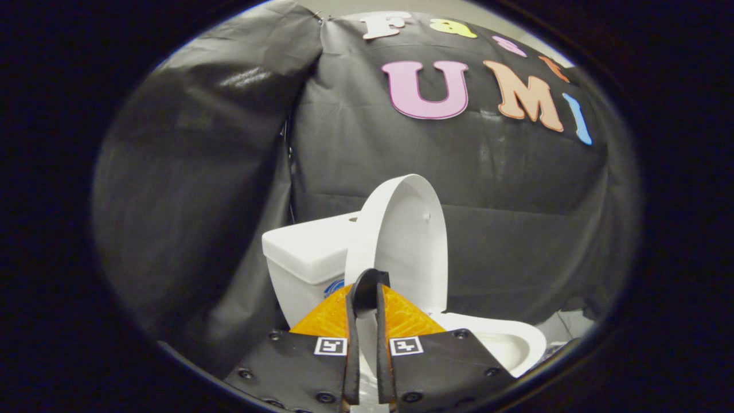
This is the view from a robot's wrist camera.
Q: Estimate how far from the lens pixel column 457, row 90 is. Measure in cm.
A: 45.0
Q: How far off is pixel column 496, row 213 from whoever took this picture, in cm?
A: 54.6
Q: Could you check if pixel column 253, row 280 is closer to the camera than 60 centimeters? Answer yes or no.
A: yes
